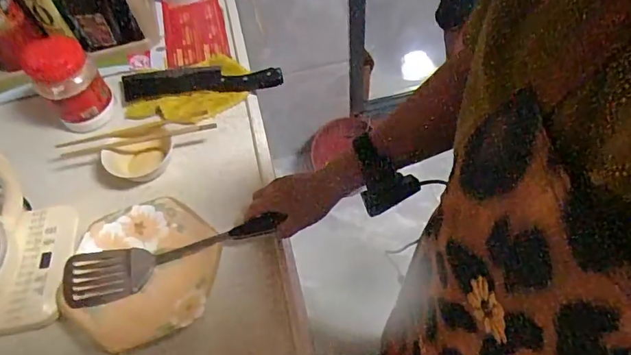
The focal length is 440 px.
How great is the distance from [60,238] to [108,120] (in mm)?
232

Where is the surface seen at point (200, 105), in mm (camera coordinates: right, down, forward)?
(-196, -123, 756)

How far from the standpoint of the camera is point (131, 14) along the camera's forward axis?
0.832 m

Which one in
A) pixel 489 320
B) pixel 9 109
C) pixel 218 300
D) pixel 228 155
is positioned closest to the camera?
pixel 489 320

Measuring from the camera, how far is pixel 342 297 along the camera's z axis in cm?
139.9

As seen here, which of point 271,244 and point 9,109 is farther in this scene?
point 9,109

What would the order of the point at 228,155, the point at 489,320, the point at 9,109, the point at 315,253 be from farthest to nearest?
the point at 315,253 → the point at 9,109 → the point at 228,155 → the point at 489,320

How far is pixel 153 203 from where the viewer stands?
0.631 m

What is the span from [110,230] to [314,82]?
3.146 ft

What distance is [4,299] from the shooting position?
1.897 feet

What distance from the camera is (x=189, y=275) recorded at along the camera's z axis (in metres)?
0.583

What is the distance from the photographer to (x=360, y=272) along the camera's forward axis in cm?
140.4

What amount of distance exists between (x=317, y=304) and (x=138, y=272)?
0.874 meters

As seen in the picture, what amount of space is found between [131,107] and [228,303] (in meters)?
0.422

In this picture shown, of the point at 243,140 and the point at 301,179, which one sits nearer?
the point at 301,179

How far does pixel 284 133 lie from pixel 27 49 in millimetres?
1015

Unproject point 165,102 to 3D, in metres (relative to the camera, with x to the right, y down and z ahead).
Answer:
(-0.253, -0.127, 0.747)

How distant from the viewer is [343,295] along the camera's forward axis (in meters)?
1.399

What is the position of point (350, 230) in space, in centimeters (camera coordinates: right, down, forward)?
(10.8, 16.5, 137.5)

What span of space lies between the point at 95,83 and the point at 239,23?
506 mm

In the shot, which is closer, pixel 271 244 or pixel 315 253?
pixel 271 244

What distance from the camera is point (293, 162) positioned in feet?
5.218

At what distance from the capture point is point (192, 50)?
2.840 feet
